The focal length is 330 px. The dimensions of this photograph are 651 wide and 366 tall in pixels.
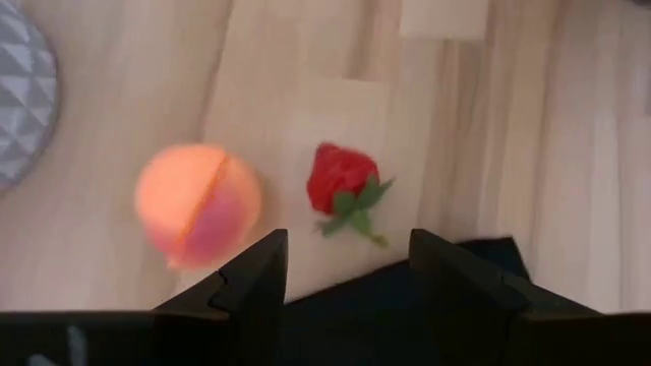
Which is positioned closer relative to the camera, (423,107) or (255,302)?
(255,302)

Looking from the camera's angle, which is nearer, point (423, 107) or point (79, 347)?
point (79, 347)

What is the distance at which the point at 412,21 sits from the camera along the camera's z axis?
16.9 centimetres

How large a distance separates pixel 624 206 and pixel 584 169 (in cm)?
2.2

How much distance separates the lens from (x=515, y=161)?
15.1 cm

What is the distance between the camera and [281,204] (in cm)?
16.3

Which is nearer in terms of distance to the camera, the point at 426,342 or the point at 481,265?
the point at 481,265

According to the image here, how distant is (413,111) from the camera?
16.1 cm

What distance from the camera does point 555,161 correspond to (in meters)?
0.15

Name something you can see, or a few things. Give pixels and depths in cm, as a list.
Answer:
- pale peach ball [198,203]: 12.0 cm

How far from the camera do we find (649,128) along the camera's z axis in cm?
14.5

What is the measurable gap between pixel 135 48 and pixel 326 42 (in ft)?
0.36

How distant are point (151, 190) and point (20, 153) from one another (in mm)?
108

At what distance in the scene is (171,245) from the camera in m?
0.13

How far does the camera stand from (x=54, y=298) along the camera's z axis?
0.17 m

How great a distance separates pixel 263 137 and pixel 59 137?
0.12 metres

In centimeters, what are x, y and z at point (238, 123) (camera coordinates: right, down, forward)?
(-4.4, -3.2, 17.3)

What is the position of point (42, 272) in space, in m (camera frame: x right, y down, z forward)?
(-0.150, 0.047, 0.175)
